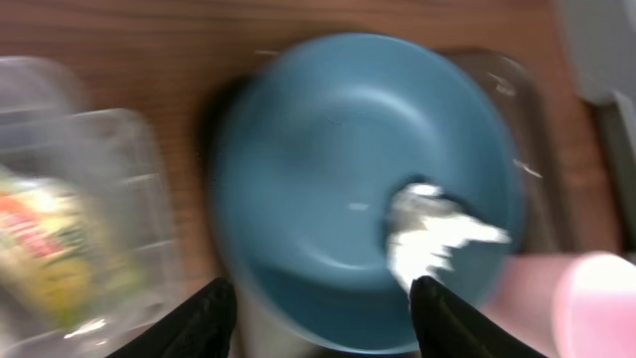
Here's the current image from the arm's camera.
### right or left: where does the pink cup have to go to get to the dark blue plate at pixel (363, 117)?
left

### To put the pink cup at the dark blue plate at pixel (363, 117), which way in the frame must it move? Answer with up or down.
up

